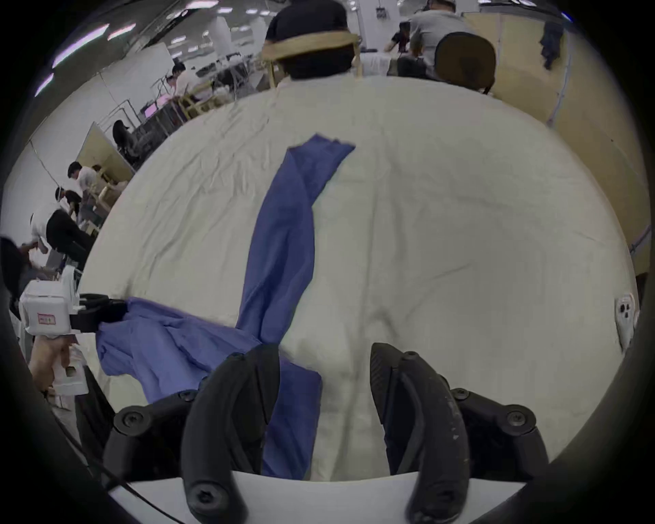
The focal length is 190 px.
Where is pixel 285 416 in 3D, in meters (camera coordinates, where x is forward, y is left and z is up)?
(0.108, 0.030, -0.110)

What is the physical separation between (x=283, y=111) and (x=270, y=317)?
1.596 ft

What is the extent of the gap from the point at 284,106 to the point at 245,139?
0.583ft

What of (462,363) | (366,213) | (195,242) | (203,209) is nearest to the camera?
(462,363)

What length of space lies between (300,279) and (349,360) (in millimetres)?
80

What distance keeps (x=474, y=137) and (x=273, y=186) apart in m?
0.37

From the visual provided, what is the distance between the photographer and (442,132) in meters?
0.25

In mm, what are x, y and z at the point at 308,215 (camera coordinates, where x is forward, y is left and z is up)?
(196, 20, 49)

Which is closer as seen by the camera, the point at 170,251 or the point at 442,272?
the point at 442,272

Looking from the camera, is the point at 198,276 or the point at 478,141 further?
the point at 478,141

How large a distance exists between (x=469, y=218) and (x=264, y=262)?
21.8 cm

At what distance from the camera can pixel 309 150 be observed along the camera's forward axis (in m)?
0.25

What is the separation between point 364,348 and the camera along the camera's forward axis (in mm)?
137

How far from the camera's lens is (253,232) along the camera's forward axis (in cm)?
20.2

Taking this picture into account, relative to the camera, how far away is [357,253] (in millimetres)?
174

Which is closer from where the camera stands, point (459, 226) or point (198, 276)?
point (459, 226)

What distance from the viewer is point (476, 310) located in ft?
0.43

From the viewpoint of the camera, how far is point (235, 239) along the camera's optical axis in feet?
0.68

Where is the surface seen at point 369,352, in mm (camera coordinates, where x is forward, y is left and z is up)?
(135, -32, -68)

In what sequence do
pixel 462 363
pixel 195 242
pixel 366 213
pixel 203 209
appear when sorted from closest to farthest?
pixel 462 363 → pixel 366 213 → pixel 195 242 → pixel 203 209

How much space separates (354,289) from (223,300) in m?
0.13

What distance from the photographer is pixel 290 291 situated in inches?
6.50

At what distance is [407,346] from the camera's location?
0.13m
